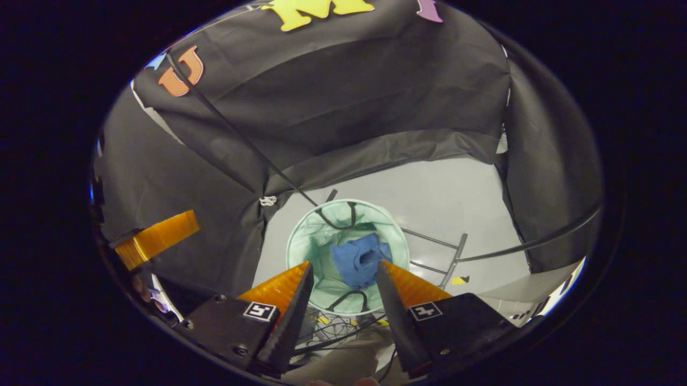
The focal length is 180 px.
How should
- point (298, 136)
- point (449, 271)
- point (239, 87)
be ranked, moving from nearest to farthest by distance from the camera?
1. point (239, 87)
2. point (449, 271)
3. point (298, 136)

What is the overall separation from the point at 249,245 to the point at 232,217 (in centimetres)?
26.2

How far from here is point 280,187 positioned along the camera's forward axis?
1132mm

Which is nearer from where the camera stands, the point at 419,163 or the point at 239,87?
the point at 239,87

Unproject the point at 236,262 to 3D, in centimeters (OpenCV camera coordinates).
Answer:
(-70.7, 48.9, 88.4)

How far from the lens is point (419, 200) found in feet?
2.935

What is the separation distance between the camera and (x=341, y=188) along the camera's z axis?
44.19 inches

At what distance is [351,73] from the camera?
0.483 metres

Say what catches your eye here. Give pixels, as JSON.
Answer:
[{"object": "hamper", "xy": [300, 244]}]

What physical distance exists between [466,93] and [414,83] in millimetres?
303

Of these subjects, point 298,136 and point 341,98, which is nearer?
point 341,98

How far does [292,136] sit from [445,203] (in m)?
0.893

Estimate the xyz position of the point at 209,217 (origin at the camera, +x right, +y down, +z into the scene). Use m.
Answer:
(-0.792, 0.134, 0.764)

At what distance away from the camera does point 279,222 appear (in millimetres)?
1200

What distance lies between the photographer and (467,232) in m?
0.687

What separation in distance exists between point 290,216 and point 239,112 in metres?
0.864

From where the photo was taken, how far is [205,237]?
711mm

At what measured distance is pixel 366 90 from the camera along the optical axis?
567 millimetres
